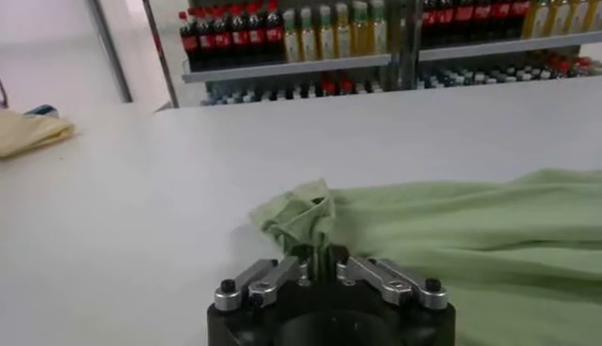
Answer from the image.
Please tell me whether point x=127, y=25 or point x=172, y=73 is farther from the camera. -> point x=127, y=25
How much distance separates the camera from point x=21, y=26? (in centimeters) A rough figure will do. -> 177
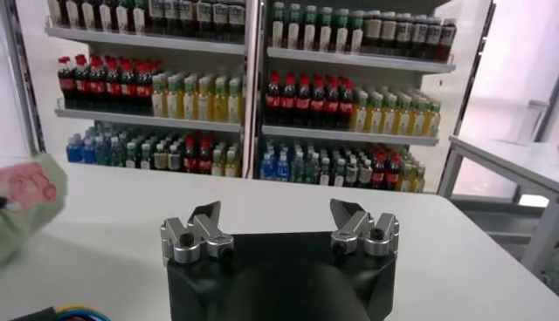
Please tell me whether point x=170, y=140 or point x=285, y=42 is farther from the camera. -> point x=170, y=140
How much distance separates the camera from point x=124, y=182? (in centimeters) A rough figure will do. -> 56
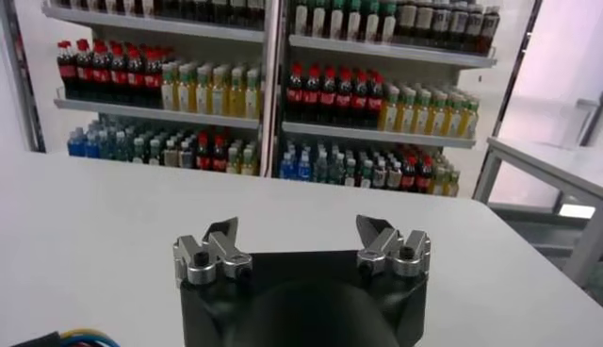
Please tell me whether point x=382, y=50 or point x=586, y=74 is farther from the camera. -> point x=586, y=74
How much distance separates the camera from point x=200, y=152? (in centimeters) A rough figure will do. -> 142
